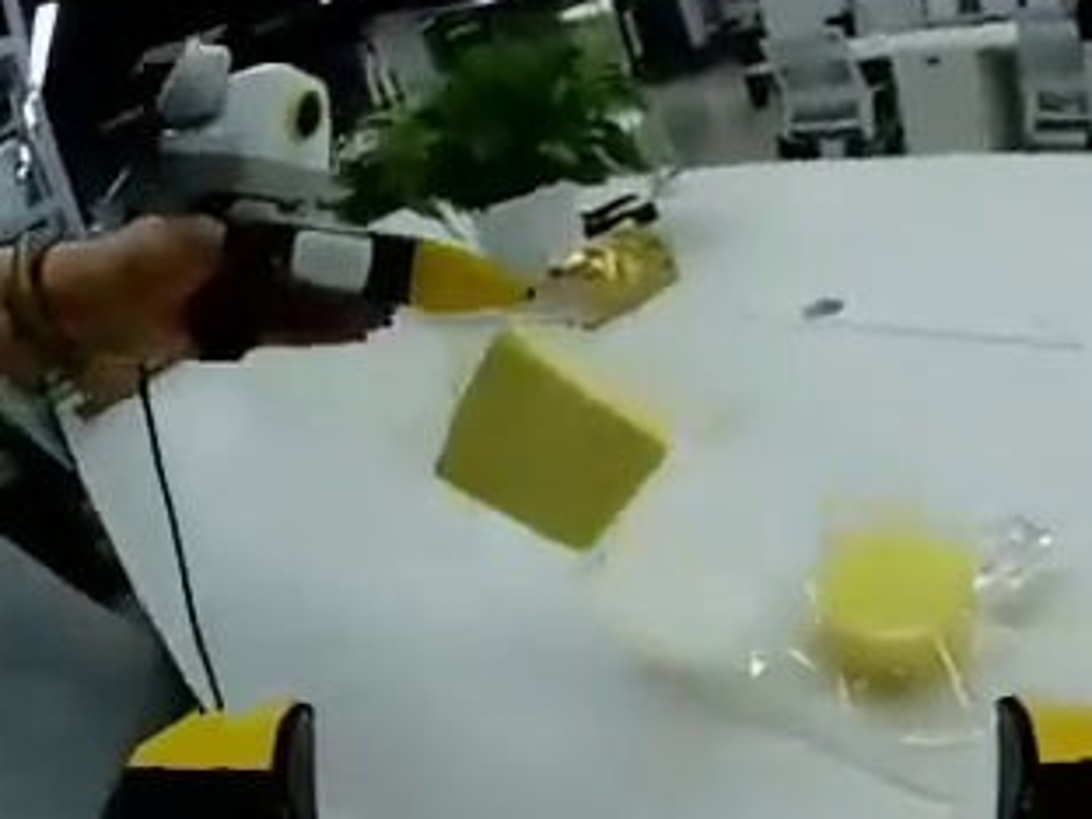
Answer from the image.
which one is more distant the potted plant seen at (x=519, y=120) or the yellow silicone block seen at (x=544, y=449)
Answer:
the potted plant
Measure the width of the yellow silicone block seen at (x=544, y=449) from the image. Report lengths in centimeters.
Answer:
roughly 8.4 cm
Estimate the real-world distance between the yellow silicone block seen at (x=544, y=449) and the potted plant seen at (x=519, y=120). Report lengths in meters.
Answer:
roughly 0.677 m
